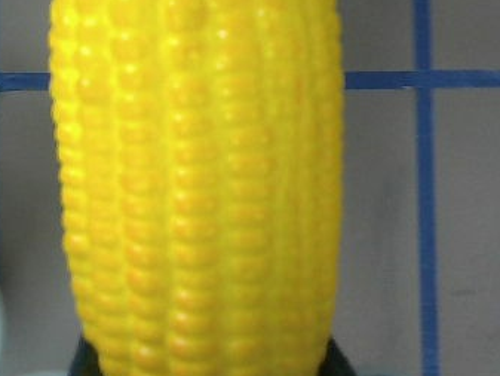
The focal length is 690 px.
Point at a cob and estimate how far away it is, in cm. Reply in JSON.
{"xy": [196, 76], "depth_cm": 10.8}
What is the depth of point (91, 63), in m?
0.112
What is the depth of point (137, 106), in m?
0.110
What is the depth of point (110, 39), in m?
0.110
